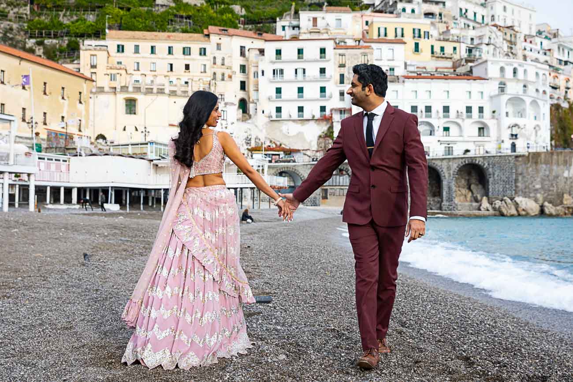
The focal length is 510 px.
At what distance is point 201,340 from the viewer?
3.69m

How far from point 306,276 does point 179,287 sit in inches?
193

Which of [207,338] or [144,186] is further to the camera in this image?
[144,186]

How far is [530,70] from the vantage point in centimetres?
6250

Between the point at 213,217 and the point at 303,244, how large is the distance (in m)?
11.2

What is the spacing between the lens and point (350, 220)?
12.1 ft

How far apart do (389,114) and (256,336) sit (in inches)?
86.1

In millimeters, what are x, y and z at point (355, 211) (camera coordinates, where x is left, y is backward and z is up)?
(-507, -3713, -152)

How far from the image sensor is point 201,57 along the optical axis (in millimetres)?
60156

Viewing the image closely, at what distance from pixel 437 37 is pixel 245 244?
66.7 meters

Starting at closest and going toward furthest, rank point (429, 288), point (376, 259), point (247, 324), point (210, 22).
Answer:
point (376, 259) → point (247, 324) → point (429, 288) → point (210, 22)

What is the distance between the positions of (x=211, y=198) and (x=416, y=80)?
56.6 m

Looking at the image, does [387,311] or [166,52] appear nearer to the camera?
[387,311]

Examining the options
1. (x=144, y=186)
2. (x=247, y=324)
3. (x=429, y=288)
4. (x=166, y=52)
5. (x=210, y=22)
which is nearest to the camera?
(x=247, y=324)

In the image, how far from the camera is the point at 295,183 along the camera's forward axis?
53656mm

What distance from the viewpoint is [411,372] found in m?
3.57

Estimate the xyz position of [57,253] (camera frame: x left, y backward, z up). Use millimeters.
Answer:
(4177, -9242, -1144)

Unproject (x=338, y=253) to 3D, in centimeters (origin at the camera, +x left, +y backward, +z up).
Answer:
(-134, -1296, -159)

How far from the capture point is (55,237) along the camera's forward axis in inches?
451

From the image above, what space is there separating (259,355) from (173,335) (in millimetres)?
679

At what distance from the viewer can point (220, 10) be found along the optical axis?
75375 millimetres

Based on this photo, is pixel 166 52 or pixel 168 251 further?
pixel 166 52

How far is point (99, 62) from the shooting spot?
55344 millimetres
